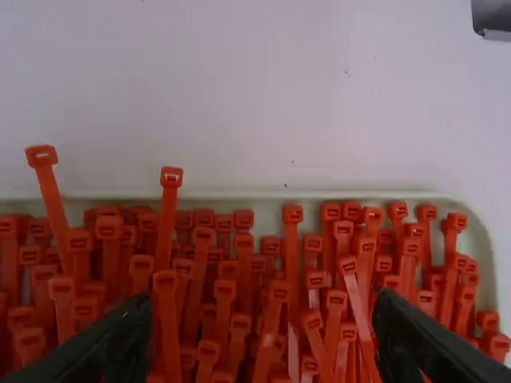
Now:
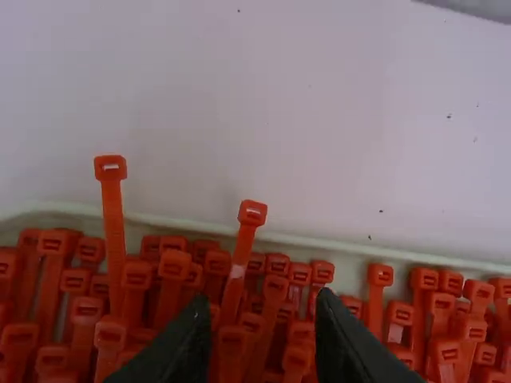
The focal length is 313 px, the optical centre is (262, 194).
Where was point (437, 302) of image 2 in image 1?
[339, 229]
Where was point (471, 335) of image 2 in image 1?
[364, 249]
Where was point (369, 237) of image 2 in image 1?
[285, 185]
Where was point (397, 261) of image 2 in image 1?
[309, 201]
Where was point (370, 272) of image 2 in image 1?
[283, 213]
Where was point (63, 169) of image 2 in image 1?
[3, 164]
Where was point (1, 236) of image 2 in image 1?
out of view
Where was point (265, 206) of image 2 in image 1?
[181, 169]
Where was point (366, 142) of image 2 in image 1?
[273, 104]
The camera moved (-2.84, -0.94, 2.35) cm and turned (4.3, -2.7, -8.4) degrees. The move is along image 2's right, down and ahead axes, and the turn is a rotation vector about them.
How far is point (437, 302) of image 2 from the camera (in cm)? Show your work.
Match in image 1: (339, 229)
Lens distortion: small
Corrected for the turn = (339, 229) rotated by (-4.3, 2.7, 8.4) degrees = (348, 266)
Shift in x = 348 - 437 = -89 px
Pixels from centre = 348 - 262 = 86 px
Depth = (focal length × move right - pixels from centre × move ahead) / shift = (313 × (-2.84) - 86 × 2.35) / (-89) = (-888.92 - 202.1) / (-89) = -1091.02 / (-89) = 12.3 cm
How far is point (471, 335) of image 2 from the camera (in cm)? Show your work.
Match in image 1: (364, 249)
Lens distortion: small
Corrected for the turn = (364, 249) rotated by (-4.3, 2.7, 8.4) degrees = (371, 291)
Shift in x = 371 - 471 = -100 px
Pixels from centre = 371 - 262 = 109 px
Depth = (focal length × move right - pixels from centre × move ahead) / shift = (313 × (-2.84) - 109 × 2.35) / (-100) = (-888.92 - 256.15) / (-100) = -1145.07 / (-100) = 11.5 cm
